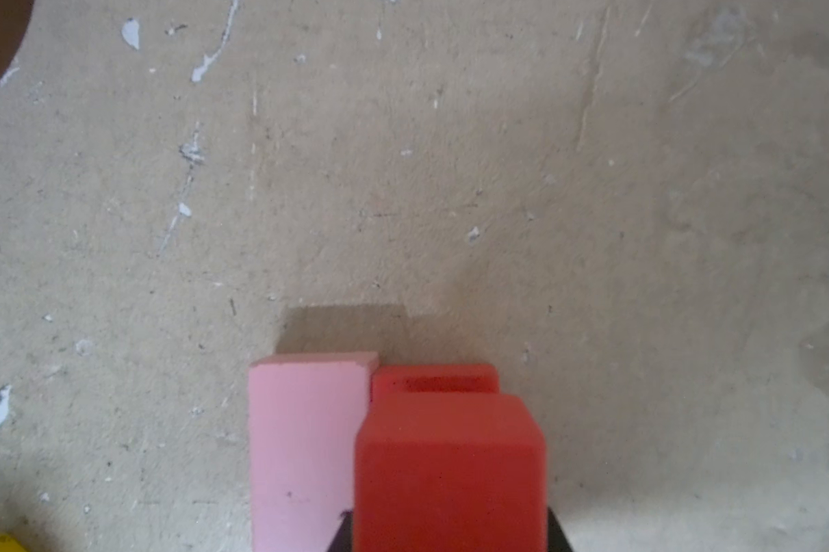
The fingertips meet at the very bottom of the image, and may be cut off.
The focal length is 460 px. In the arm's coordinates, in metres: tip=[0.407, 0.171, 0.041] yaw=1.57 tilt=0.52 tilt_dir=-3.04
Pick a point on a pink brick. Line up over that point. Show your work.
Pink brick: pixel (305, 471)
Spot straight below the gripper: (434, 540)
Gap right in the picture ≈ -0.031 m
Gap up in the picture ≈ 0.009 m
Picture right, in the arm's axes = (cos(yaw), sin(yaw)) = (cos(1.57), sin(1.57)) = (0.001, 1.000)
Picture up, in the arm's axes = (-sin(yaw), cos(yaw)) = (-1.000, 0.001)
Move = gap right × picture right + gap up × picture up = -0.031 × (0.001, 1.000) + 0.009 × (-1.000, 0.001) = (-0.009, -0.031) m
Target = tip + move = (0.407, 0.171) + (-0.009, -0.031) = (0.398, 0.140) m
Distance to move = √((-0.009)² + (-0.031)²) = 0.032 m
Already lined up (within 0.02 m)? 0.032 ≥ 0.02, so no
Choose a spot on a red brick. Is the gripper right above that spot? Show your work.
Red brick: pixel (449, 471)
Spot straight below the gripper: (434, 540)
Gap right in the picture ≈ 0.004 m
Gap up in the picture ≈ 0.022 m
Picture right, in the arm's axes = (cos(yaw), sin(yaw)) = (cos(1.57), sin(1.57)) = (0.001, 1.000)
Picture up, in the arm's axes = (-sin(yaw), cos(yaw)) = (-1.000, 0.001)
Move = gap right × picture right + gap up × picture up = 0.004 × (0.001, 1.000) + 0.022 × (-1.000, 0.001) = (-0.022, 0.004) m
Target = tip + move = (0.407, 0.171) + (-0.022, 0.004) = (0.385, 0.175) m
Distance to move = √((-0.022)² + 0.004²) = 0.022 m
Lined up (within 0.02 m)? 0.022 ≥ 0.02, so no
